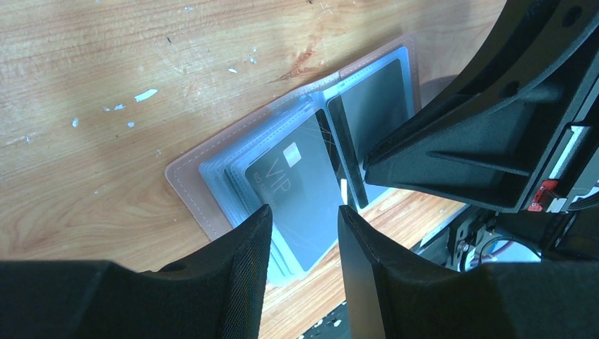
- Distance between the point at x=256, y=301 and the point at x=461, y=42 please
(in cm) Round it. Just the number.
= 24
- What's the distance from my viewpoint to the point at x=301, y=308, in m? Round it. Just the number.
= 0.23
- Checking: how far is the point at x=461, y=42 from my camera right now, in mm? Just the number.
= 232
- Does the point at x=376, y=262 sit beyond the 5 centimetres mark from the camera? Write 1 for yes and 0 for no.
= 1
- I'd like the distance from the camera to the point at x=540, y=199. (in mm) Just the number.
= 157
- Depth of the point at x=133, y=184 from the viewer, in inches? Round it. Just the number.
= 5
